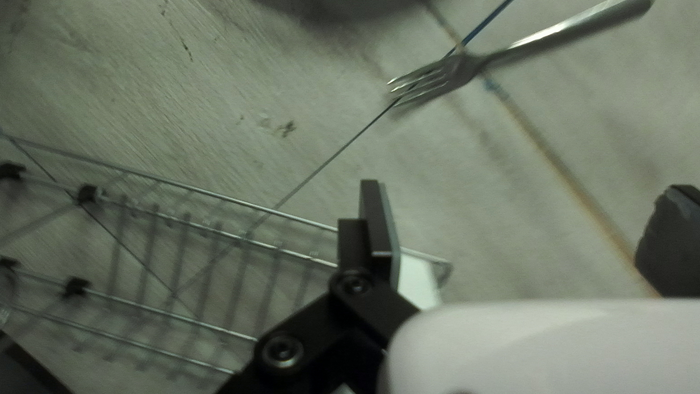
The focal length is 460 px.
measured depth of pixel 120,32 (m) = 0.335
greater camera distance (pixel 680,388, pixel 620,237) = pixel 620,237
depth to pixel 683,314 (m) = 0.081
